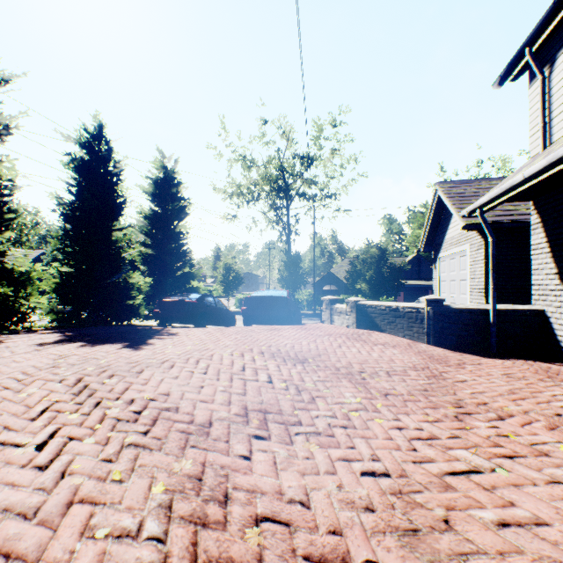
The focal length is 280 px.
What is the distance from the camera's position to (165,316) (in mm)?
11531

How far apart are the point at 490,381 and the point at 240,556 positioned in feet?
14.8

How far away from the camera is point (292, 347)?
234 inches

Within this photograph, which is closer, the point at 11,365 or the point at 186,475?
the point at 186,475

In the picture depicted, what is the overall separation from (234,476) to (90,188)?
1610 cm

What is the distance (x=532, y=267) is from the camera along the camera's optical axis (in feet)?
21.7

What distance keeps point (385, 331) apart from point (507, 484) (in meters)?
5.63

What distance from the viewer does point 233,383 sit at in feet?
12.7

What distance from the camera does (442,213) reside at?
12539 millimetres

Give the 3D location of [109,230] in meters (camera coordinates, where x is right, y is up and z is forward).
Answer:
(-8.25, 2.43, 13.51)

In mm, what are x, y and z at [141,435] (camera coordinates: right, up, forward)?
(-1303, -1433, 2613)

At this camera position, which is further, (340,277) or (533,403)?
(340,277)

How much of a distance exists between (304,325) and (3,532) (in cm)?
820

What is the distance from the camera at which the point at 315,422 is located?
9.63 feet

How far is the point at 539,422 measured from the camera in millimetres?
3105

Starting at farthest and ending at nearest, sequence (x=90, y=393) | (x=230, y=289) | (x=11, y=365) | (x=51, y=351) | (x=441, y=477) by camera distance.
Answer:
(x=230, y=289) → (x=51, y=351) → (x=11, y=365) → (x=90, y=393) → (x=441, y=477)

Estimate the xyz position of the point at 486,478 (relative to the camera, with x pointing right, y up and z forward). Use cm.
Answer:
(159, -154, 219)

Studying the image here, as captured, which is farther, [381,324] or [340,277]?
[340,277]

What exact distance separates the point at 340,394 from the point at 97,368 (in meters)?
3.73

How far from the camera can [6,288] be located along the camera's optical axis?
8.38 meters

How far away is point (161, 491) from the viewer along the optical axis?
1955 mm

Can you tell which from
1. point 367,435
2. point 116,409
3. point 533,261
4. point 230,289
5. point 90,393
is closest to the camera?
point 367,435

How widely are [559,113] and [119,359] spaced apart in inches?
387
